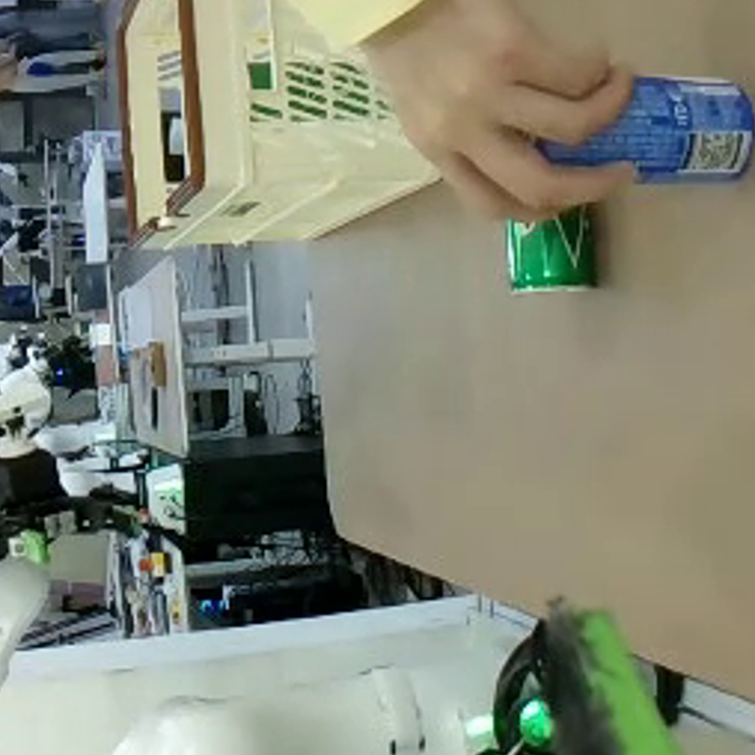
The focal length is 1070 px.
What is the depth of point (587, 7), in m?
0.61
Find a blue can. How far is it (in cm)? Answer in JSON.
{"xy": [688, 129], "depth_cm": 46.6}
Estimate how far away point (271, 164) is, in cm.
79.4
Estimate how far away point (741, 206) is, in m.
0.50
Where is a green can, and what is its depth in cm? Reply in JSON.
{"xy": [551, 257], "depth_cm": 62.3}
